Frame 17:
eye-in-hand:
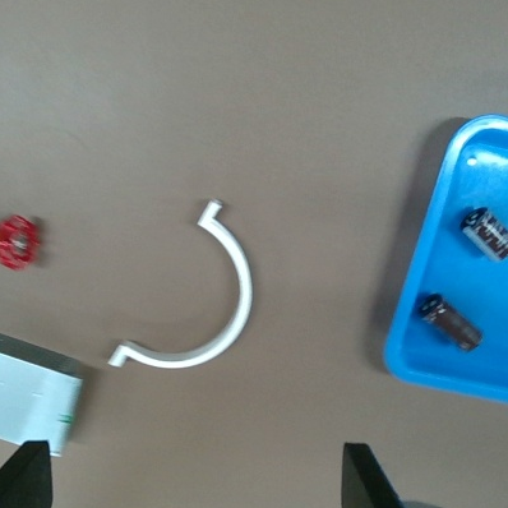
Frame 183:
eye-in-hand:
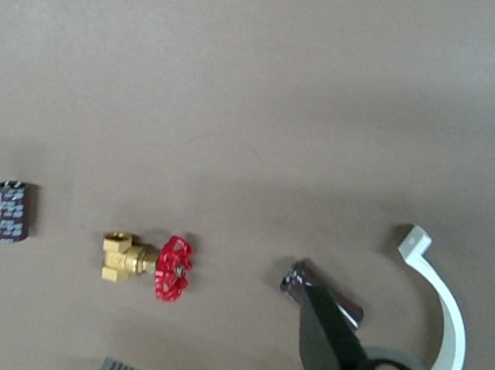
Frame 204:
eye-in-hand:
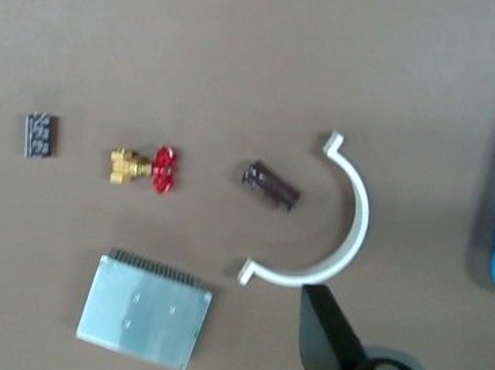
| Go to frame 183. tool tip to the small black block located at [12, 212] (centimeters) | 29.9 |
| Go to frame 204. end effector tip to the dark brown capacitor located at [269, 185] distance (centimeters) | 42.6 |
